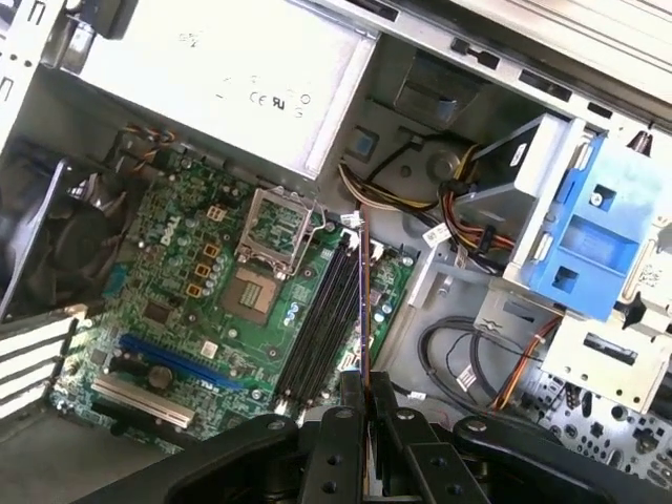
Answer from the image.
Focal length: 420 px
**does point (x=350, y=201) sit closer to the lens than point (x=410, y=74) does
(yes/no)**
No

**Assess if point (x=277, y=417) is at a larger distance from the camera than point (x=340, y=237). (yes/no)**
No

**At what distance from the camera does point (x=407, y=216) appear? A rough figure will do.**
36 centimetres

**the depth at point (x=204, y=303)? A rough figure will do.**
35 centimetres

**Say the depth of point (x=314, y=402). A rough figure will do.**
36 centimetres

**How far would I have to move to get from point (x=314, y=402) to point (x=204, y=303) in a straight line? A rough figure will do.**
13 centimetres

